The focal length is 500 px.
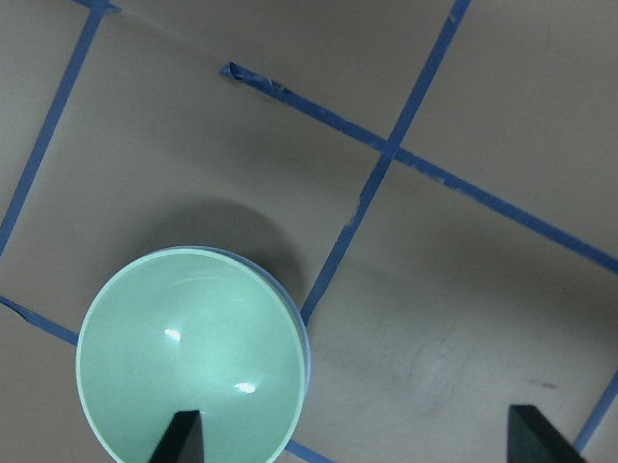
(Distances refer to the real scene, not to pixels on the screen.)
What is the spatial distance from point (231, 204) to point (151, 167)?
66 mm

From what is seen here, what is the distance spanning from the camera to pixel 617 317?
0.374 m

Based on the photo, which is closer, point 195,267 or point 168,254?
point 168,254

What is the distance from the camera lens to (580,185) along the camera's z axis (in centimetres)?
36.7

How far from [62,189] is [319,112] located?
8.00 inches

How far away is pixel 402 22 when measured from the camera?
0.362 meters

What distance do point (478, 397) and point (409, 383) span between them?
0.178ft

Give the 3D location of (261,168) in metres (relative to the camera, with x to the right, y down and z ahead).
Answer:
(-0.035, -0.047, 0.374)

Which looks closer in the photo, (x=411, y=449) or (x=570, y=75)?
(x=570, y=75)

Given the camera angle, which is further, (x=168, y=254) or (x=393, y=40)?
(x=393, y=40)

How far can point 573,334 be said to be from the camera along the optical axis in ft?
1.234

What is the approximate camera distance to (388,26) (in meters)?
0.362

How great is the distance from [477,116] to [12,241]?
363 millimetres

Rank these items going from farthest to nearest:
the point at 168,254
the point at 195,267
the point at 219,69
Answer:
the point at 219,69, the point at 195,267, the point at 168,254

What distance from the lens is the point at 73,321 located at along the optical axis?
0.390 metres

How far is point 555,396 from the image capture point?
1.249 feet

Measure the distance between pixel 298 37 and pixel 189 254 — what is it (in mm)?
178

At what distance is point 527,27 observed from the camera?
0.359m

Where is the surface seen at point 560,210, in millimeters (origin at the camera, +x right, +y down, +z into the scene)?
(186, -15, 369)

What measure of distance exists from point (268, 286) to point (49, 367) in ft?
0.708

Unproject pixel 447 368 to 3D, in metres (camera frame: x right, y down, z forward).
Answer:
(0.106, 0.105, 0.382)

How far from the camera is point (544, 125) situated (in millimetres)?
364

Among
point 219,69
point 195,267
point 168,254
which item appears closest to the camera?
point 168,254
